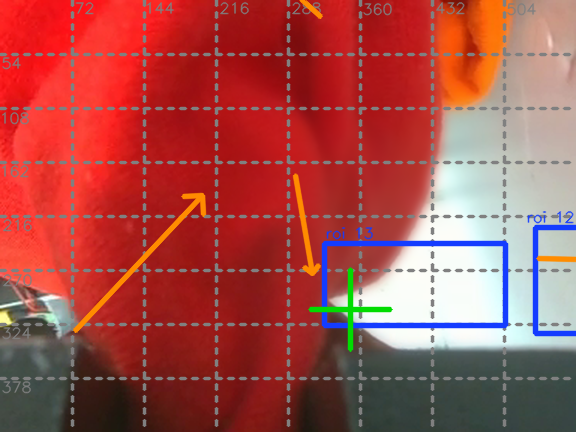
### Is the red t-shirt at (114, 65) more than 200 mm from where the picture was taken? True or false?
false

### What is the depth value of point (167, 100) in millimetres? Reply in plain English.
About 68 mm.

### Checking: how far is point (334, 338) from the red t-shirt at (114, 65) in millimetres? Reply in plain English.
Best guess: 45 mm.

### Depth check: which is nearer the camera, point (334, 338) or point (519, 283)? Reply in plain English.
Looks like point (334, 338).

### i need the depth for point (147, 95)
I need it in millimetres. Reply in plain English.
The depth is 67 mm.

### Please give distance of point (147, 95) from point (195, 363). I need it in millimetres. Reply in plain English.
Close to 31 mm.

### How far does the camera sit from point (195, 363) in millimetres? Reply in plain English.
It's about 68 mm away.

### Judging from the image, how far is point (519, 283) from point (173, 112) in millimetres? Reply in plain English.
~228 mm

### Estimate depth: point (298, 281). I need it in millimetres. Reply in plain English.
That's 75 mm.

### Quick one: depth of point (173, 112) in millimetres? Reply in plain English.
I'd estimate 69 mm.

